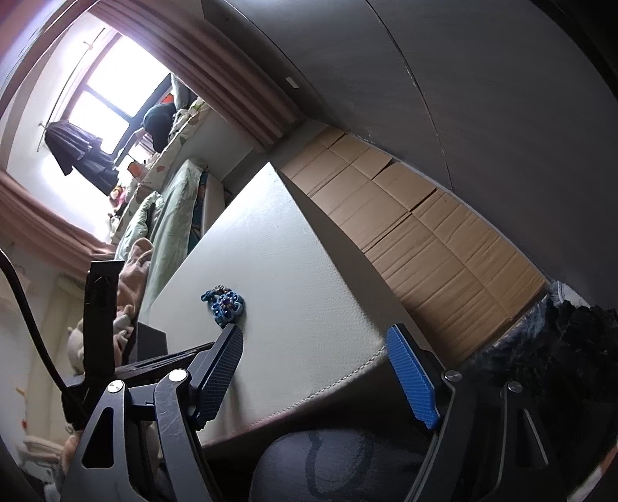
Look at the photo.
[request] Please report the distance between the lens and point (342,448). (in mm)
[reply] 113
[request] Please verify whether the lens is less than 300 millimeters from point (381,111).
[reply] no
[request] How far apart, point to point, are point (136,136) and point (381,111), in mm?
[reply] 1802
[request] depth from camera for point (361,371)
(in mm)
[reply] 131
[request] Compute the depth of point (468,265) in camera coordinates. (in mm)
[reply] 507
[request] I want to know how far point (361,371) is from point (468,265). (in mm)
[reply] 525
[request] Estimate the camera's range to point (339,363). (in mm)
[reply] 143
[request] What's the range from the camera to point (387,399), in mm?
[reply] 151
